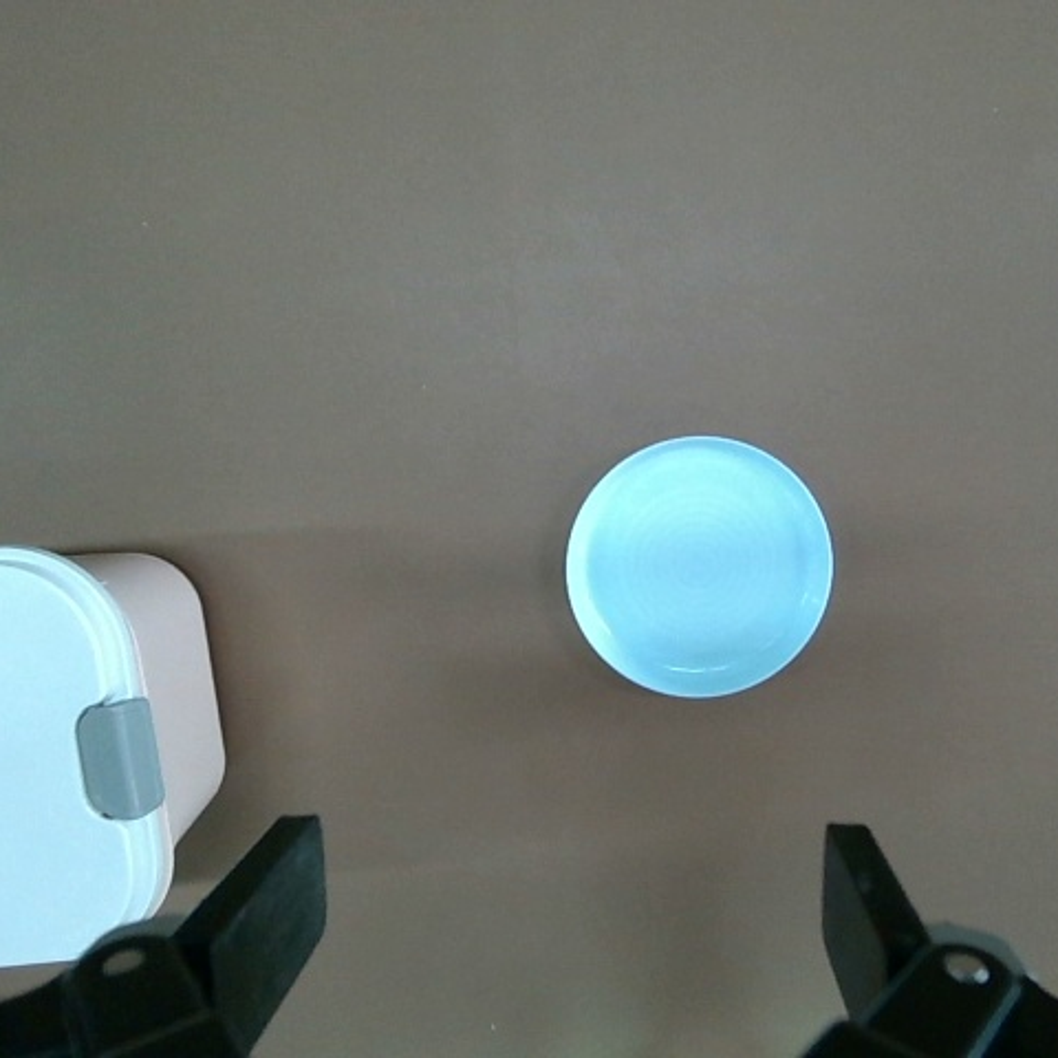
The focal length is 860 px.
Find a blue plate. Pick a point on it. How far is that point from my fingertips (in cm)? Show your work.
Where the fingertips would meet: at (581, 842), depth ≈ 16.4 cm
Blue plate: at (699, 567), depth ≈ 60.4 cm
Ahead = object depth - fingertip depth = 60.4 - 16.4 = 44.0 cm
Right of the fingertips ≈ 5.4 cm
Down from the fingertips ≈ -3.5 cm
Distance = √(ahead² + right² + down²) = √(44.0² + 5.4² + (-3.5)²) = 44.5 cm
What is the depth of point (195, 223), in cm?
57.3
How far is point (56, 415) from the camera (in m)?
0.59
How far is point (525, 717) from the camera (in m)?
0.63
